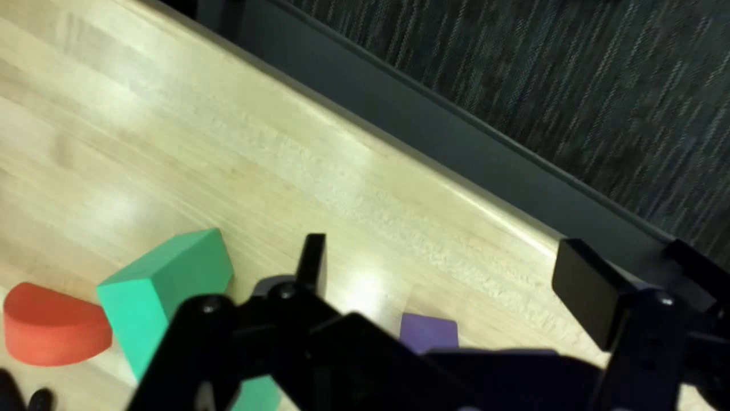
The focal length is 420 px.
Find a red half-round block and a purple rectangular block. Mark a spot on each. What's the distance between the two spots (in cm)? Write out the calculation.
Red half-round block: pixel (57, 324), depth ~ 30.8 cm
Purple rectangular block: pixel (429, 333), depth ~ 28.0 cm
Offset across the image ~ 27.0 cm
Depth offset = 30.8 - 28.0 = 2.8 cm
Distance = sqrt(offset across the image**2 + depth offset**2) = sqrt(27.0**2 + 2.8**2) = 27.1 cm
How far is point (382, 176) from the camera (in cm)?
26.3
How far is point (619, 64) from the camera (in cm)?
113.5
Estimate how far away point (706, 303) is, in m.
1.244
